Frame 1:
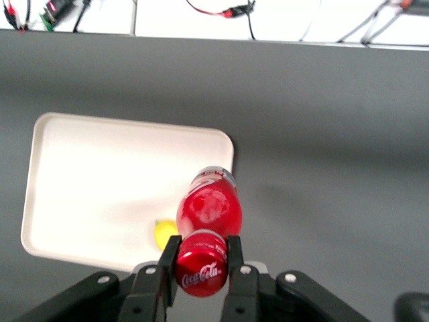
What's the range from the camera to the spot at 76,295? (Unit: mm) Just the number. 93
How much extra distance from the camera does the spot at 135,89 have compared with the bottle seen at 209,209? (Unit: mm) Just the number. 302
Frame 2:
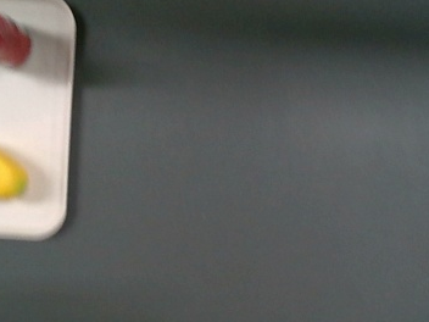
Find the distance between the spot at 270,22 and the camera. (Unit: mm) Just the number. 542
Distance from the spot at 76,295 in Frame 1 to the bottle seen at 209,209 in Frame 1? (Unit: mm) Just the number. 96
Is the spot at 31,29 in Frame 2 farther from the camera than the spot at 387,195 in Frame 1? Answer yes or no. Yes
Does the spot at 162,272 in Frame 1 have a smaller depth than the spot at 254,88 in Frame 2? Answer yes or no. Yes
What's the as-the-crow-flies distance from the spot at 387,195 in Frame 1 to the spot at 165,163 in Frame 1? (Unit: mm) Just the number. 385
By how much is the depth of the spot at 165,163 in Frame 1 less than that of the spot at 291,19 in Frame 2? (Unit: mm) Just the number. 75
